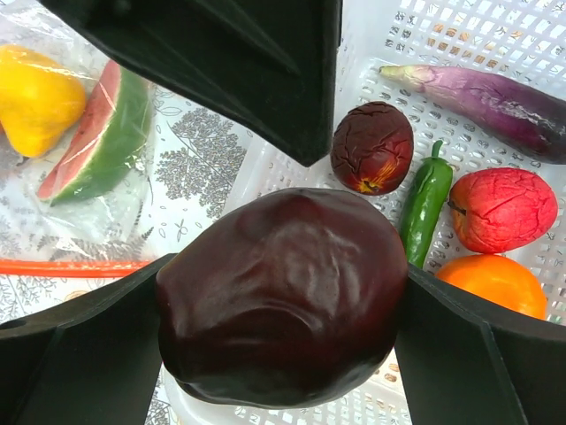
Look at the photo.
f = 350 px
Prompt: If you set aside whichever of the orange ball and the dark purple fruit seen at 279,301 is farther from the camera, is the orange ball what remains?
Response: no

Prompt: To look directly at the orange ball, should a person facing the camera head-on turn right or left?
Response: left

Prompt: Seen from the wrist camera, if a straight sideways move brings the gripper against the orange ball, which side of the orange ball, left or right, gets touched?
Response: left

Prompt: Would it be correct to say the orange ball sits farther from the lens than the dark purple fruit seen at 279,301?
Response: yes

